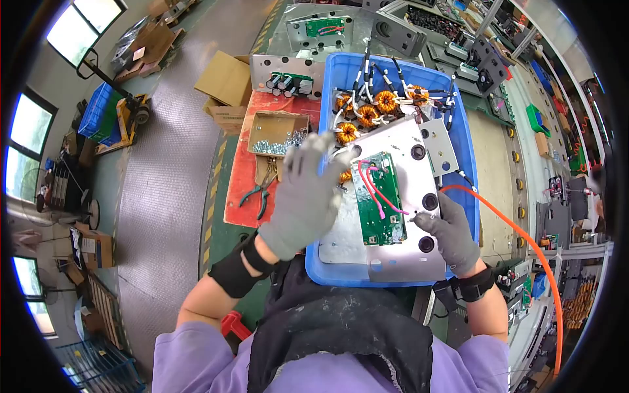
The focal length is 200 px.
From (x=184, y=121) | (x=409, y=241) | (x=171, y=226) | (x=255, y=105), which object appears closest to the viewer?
(x=409, y=241)

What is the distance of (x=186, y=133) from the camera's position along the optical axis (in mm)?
1544

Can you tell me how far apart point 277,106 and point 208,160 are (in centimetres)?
109.3

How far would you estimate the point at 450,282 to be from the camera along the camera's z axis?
24.7 cm

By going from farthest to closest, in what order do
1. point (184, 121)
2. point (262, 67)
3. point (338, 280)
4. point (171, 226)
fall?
point (184, 121), point (171, 226), point (262, 67), point (338, 280)

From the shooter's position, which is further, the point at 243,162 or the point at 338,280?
the point at 243,162

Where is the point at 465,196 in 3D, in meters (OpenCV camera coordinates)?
(0.411, 0.012, 0.421)

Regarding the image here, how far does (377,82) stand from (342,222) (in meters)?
0.472

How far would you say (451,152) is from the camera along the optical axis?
43.4cm

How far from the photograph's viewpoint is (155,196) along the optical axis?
58.13 inches

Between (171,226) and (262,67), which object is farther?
(171,226)

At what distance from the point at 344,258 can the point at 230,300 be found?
367 millimetres

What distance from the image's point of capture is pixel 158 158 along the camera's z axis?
154.7cm

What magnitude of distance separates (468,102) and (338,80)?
25.00 inches

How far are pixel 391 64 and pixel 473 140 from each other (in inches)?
23.82

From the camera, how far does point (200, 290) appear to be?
239mm

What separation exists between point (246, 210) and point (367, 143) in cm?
42.9

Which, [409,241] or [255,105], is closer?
[409,241]

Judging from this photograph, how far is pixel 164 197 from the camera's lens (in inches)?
57.78

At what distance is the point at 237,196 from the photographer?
24.49 inches

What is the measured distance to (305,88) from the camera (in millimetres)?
610

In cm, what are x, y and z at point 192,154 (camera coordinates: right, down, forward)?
(-104.9, -32.2, 152.1)

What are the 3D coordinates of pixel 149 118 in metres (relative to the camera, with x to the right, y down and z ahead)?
(-1.889, -0.853, 1.643)
